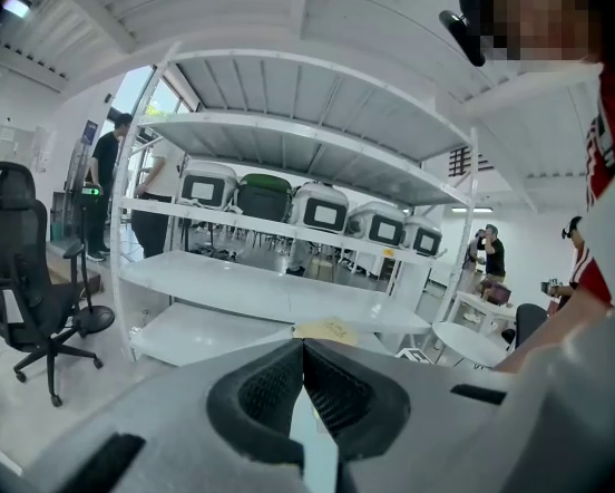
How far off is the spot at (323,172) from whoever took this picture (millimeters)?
Around 1155 millimeters.
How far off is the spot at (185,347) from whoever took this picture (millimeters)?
Around 840 millimeters.
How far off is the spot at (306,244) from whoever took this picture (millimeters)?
Around 2655 millimeters.
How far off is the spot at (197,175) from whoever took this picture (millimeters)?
Around 745 millimeters.
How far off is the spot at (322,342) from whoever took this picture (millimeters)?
Around 99 millimeters.
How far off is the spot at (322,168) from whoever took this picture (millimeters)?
Around 1086 millimeters.
